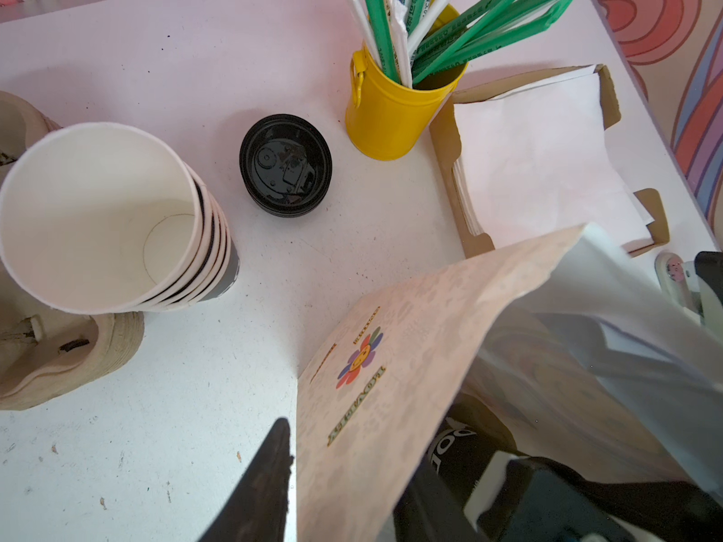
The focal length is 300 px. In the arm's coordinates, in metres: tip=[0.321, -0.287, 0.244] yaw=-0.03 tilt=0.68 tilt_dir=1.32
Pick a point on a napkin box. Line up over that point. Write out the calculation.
Napkin box: pixel (443, 128)
Where the gripper would land: (299, 363)
Error right in the image ~ 0.157 m
Error up in the image ~ 0.245 m
Image right, in the arm's axes = (cos(yaw), sin(yaw)) = (cos(-0.03), sin(-0.03)) = (1.000, -0.030)
Image up, in the arm's axes = (-sin(yaw), cos(yaw)) = (0.030, 1.000)
Move = error right * image right + error up * image up = 0.157 * (1.000, -0.030) + 0.245 * (0.030, 1.000) = (0.164, 0.240) m
Target = tip + move = (0.321, -0.287) + (0.164, 0.240) = (0.485, -0.047) m
Length of the move = sqrt(0.164**2 + 0.240**2) = 0.291 m
Lined up to begin with (within 0.02 m)? 0.291 >= 0.02, so no
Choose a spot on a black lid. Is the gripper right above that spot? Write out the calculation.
Black lid: pixel (286, 164)
Where the gripper would land: (299, 363)
Error right in the image ~ -0.020 m
Error up in the image ~ 0.190 m
Image right, in the arm's axes = (cos(yaw), sin(yaw)) = (cos(-0.03), sin(-0.03)) = (1.000, -0.030)
Image up, in the arm's axes = (-sin(yaw), cos(yaw)) = (0.030, 1.000)
Move = error right * image right + error up * image up = -0.020 * (1.000, -0.030) + 0.190 * (0.030, 1.000) = (-0.014, 0.191) m
Target = tip + move = (0.321, -0.287) + (-0.014, 0.191) = (0.307, -0.096) m
Length of the move = sqrt((-0.014)**2 + 0.191**2) = 0.192 m
Lined up (within 0.02 m)? 0.192 >= 0.02, so no
